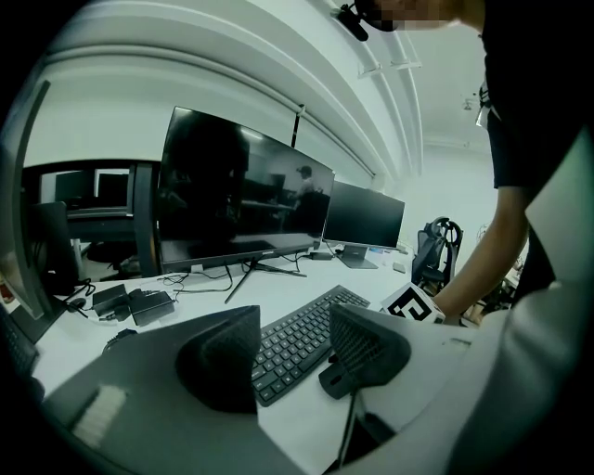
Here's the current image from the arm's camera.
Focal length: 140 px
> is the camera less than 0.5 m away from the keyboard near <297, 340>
Yes.
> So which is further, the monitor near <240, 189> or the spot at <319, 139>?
The spot at <319, 139>.
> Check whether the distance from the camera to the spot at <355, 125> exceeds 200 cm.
No.
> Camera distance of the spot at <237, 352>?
About 0.066 m.
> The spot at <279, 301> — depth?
About 0.393 m.
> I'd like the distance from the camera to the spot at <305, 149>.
About 1.009 m.
